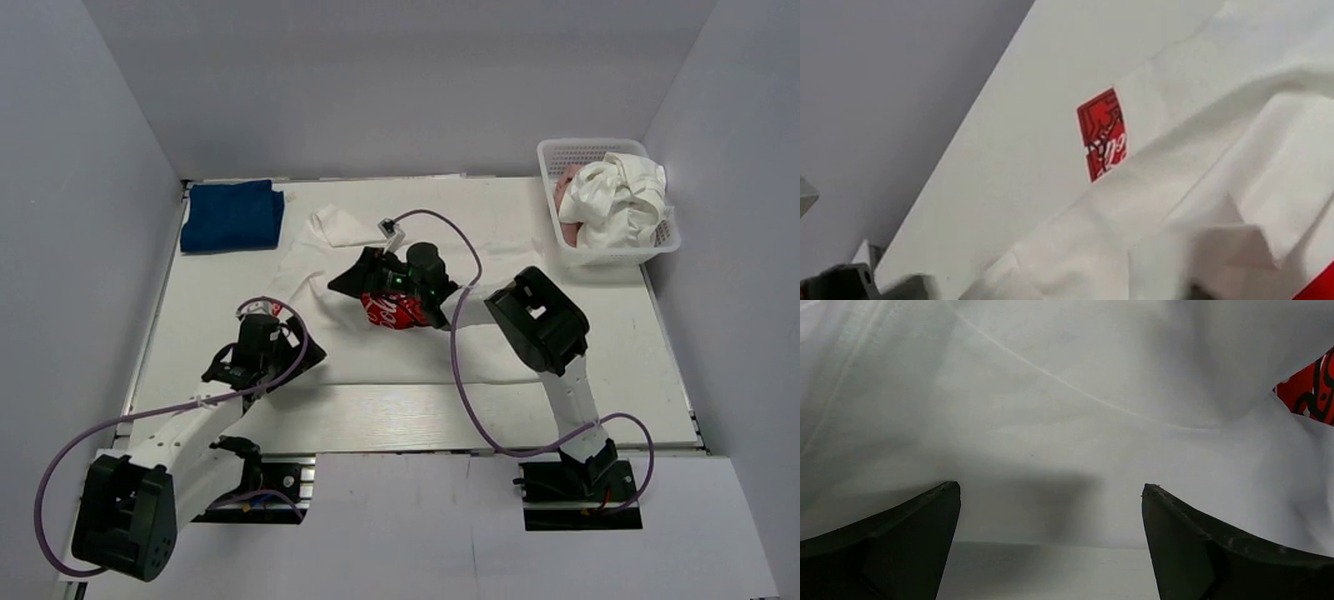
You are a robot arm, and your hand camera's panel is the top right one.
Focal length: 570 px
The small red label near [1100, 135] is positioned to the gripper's right.
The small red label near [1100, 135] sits 33.7 centimetres from the camera.
